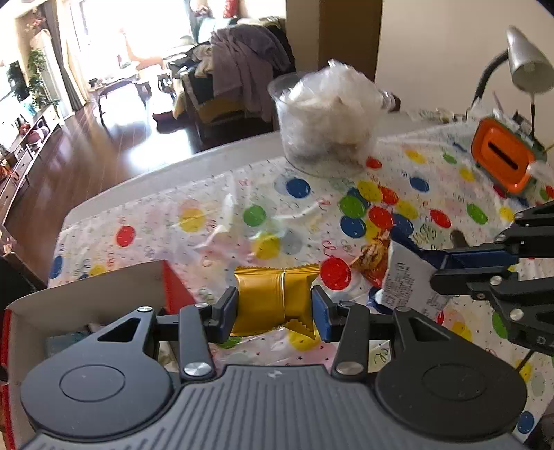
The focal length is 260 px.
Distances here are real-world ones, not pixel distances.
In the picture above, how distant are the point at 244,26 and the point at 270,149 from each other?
158.2 cm

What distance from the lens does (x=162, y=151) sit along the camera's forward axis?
1971 mm

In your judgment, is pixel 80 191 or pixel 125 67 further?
pixel 125 67

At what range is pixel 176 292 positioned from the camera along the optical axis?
0.25m

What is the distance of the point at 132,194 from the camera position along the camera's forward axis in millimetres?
475

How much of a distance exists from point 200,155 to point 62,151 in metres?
3.11

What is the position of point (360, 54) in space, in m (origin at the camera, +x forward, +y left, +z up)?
(1.906, -0.805, 1.639)

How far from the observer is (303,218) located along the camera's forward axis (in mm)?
411

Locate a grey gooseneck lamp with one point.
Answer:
(526, 62)

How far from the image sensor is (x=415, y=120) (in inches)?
25.14

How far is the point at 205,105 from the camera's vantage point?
1.69m

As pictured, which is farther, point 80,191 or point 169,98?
point 169,98

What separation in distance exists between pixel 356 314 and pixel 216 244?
12.34 inches

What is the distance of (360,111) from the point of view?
1.198ft

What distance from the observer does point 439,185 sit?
1.481 ft

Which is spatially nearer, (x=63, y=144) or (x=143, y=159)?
(x=143, y=159)

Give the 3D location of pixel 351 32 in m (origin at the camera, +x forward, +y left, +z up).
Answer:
(1.709, -0.677, 1.737)

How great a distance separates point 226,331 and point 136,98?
3876mm
